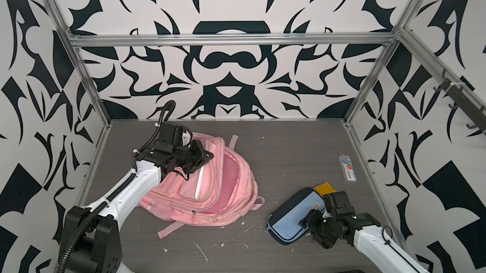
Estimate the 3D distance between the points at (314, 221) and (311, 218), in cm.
1.1
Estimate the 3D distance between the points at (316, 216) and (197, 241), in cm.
39.8
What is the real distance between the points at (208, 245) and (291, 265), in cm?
27.6
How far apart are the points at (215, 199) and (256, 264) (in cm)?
25.0
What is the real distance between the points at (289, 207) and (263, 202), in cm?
9.6
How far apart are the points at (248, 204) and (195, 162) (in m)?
0.274
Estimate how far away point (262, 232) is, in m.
0.895
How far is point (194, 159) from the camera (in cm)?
76.0
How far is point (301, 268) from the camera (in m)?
0.817
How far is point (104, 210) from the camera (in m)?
0.468
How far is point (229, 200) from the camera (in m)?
0.903
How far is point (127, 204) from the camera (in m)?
0.511
